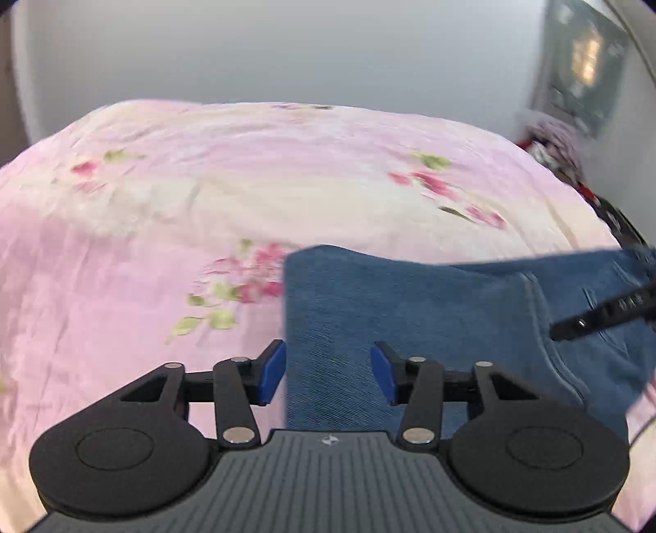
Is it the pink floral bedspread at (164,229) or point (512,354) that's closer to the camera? Point (512,354).
